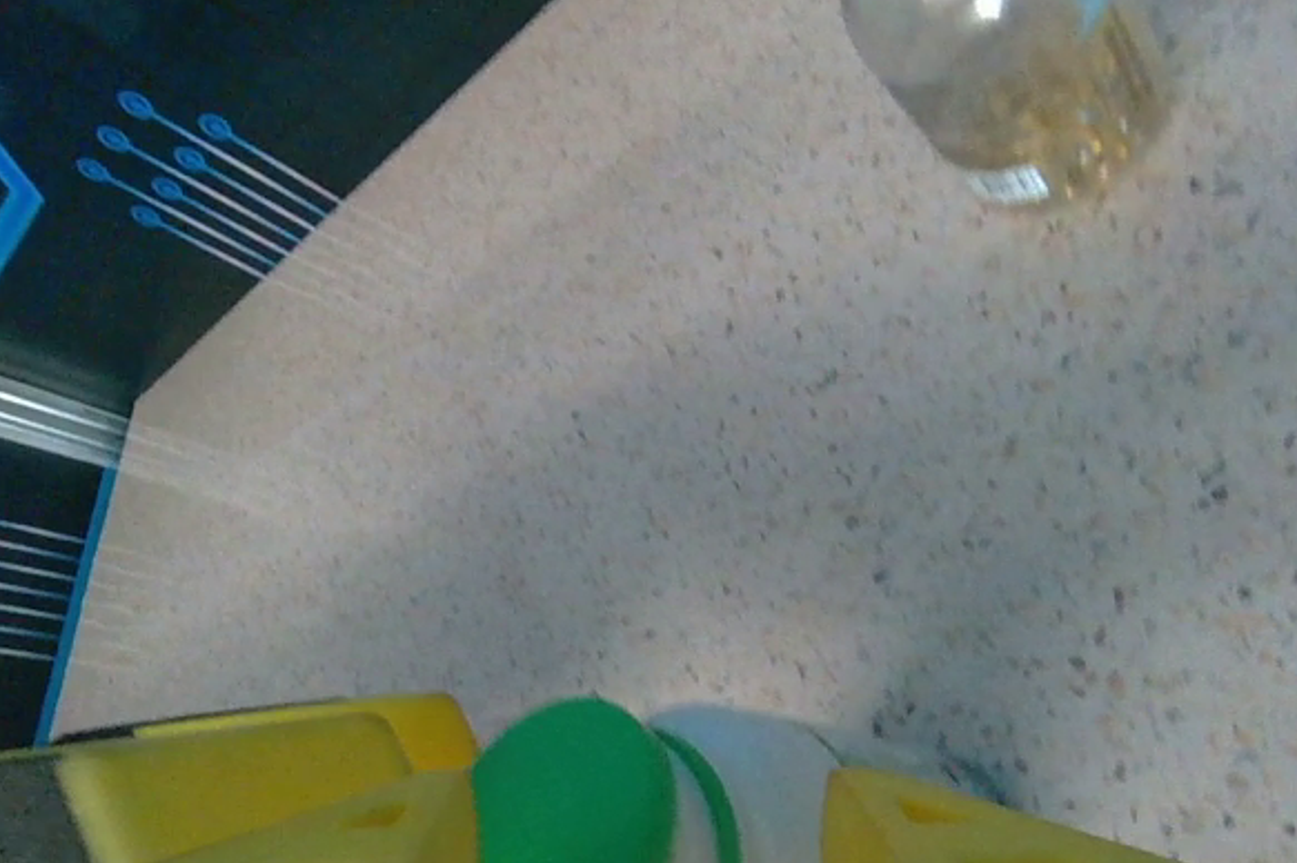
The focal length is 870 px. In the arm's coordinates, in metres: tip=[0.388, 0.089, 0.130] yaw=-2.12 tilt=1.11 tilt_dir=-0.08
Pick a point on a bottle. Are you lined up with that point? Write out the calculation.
Bottle: at (1015, 52)
Where the gripper would land, going straight down: (753, 825)
Gap right in the picture ≈ 0.044 m
Gap up in the picture ≈ 0.142 m
Picture right, in the arm's axes = (cos(yaw), sin(yaw)) = (cos(-2.12), sin(-2.12)) = (-0.522, -0.853)
Picture up, in the arm's axes = (-sin(yaw), cos(yaw)) = (0.853, -0.522)
Move = gap right × picture right + gap up × picture up = 0.044 × (-0.522, -0.853) + 0.142 × (0.853, -0.522) = (0.098, -0.112) m
Target = tip + move = (0.388, 0.089) + (0.098, -0.112) = (0.486, -0.023) m
Length of the move = √(0.098² + (-0.112)²) = 0.149 m
Lined up (within 0.02 m)? 0.149 ≥ 0.02, so no
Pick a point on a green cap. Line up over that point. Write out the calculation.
Green cap: at (575, 790)
Where the gripper would land, going straight down: (753, 825)
Gap right in the picture ≈ -0.018 m
Gap up in the picture ≈ 0.004 m
Picture right, in the arm's axes = (cos(yaw), sin(yaw)) = (cos(-2.12), sin(-2.12)) = (-0.522, -0.853)
Picture up, in the arm's axes = (-sin(yaw), cos(yaw)) = (0.853, -0.522)
Move = gap right × picture right + gap up × picture up = -0.018 × (-0.522, -0.853) + 0.004 × (0.853, -0.522) = (0.013, 0.013) m
Target = tip + move = (0.388, 0.089) + (0.013, 0.013) = (0.401, 0.102) m
Length of the move = √(0.013² + 0.013²) = 0.018 m
Lined up to begin with (within 0.02 m)? 0.018 < 0.02, so yes
